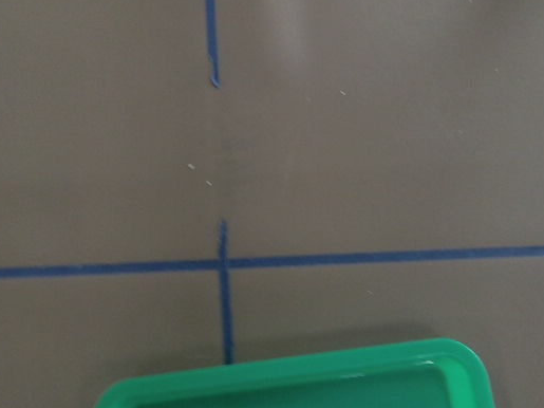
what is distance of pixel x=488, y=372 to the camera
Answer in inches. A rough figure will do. 18 in
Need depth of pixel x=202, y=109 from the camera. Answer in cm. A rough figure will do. 49 cm
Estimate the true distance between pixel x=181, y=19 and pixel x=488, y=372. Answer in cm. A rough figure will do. 45 cm
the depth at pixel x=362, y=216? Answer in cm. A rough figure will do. 48 cm
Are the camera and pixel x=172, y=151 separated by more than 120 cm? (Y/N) N
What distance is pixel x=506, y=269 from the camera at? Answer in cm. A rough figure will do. 48 cm
